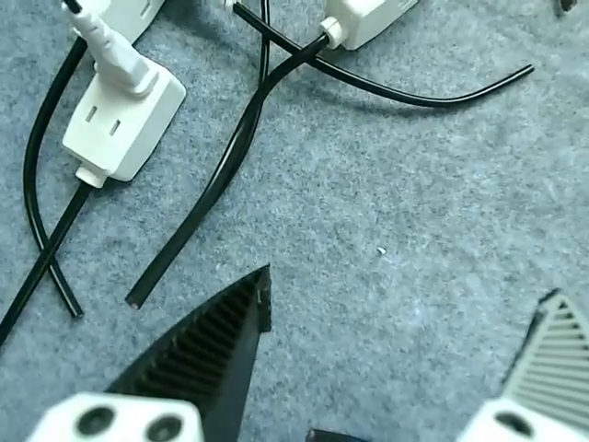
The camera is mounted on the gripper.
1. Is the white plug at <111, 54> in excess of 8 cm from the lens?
Yes.
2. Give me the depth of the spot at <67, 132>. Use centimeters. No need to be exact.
Somewhere near 17 cm.
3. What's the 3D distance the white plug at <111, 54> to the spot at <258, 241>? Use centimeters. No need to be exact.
Roughly 9 cm in a straight line.
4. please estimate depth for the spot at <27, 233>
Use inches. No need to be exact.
I'd say 7 in.
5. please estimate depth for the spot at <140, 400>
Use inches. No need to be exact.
Depth: 3 in.
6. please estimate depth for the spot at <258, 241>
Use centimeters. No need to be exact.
That's 17 cm.
